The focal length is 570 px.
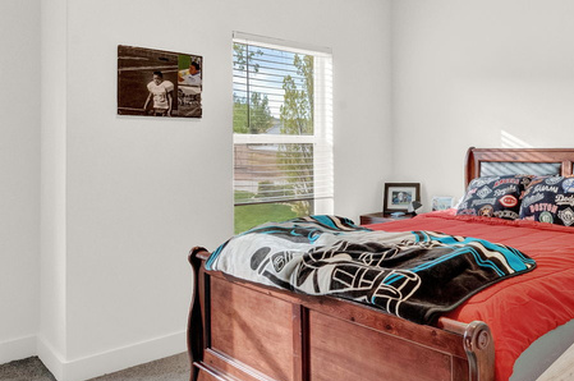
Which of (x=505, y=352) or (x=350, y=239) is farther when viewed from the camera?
(x=350, y=239)

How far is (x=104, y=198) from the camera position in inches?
137

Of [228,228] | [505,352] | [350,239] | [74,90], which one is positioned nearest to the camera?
[505,352]

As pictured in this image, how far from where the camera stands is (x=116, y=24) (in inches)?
135

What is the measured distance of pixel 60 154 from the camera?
134 inches

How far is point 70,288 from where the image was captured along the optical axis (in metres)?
3.40

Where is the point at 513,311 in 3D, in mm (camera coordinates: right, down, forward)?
(691, 364, 1648)

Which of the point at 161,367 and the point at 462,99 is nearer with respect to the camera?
the point at 161,367

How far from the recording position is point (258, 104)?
4.17 meters

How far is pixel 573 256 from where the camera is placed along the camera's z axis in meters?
2.19

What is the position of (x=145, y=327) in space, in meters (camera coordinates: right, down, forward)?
(-0.79, 0.80, 3.66)

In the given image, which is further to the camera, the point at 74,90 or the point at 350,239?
the point at 74,90

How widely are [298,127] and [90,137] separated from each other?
1.56m

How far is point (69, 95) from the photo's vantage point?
131 inches

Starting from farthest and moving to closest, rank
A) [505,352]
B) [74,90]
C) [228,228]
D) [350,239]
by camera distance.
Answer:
[228,228] → [74,90] → [350,239] → [505,352]

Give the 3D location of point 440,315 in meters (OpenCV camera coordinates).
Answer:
(0.45, 0.35, 1.59)

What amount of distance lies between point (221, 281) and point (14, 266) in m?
1.71

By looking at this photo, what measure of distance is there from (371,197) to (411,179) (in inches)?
14.4

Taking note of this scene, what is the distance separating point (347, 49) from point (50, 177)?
2.30m

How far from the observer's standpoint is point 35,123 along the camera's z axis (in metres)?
3.79

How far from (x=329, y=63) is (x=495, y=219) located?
1.92 m

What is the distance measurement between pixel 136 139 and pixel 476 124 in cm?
237

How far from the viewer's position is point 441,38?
4.36 metres
